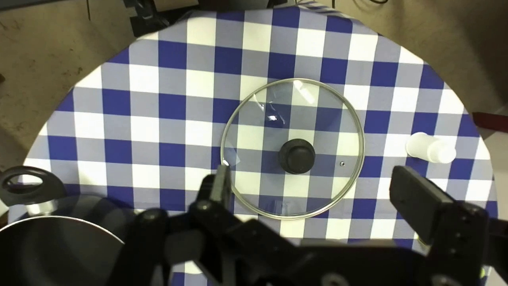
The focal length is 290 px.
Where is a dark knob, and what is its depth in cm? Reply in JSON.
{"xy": [297, 153], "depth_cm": 44.8}
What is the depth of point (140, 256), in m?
0.088
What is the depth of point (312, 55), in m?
0.470
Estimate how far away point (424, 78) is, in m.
0.491
